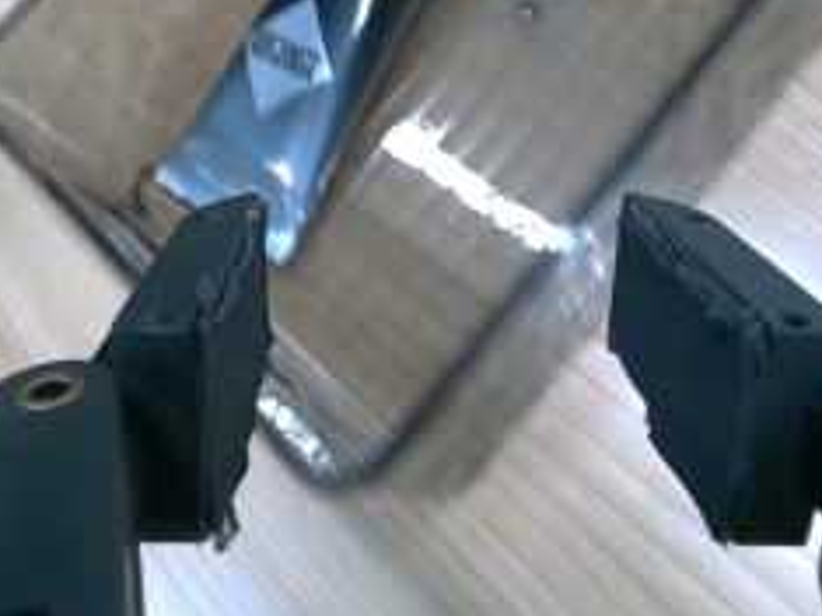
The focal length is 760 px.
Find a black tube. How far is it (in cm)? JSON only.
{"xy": [260, 141], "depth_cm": 23.2}
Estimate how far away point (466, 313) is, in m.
0.21
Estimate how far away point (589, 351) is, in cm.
19.6
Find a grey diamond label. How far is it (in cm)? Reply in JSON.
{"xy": [288, 61], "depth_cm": 23.1}
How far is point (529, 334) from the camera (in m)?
0.20
